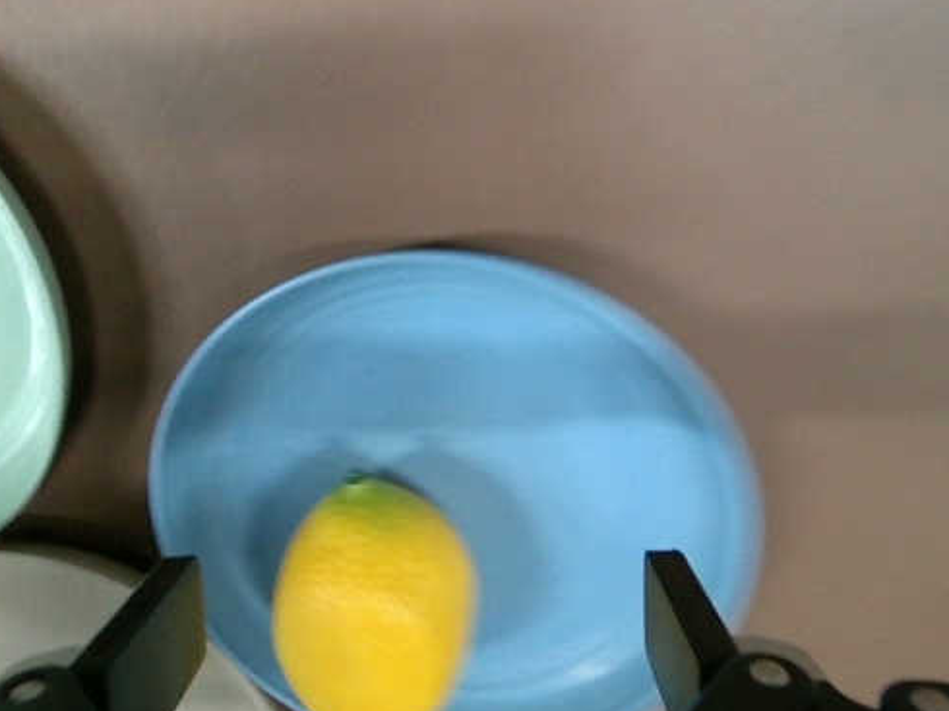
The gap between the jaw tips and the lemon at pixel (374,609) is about 71 millimeters.
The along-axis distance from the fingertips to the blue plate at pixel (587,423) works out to 85 millimeters.
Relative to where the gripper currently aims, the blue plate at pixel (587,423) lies 49 millimeters to the right and 6 millimeters up.
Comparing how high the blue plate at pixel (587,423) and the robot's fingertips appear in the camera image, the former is higher.
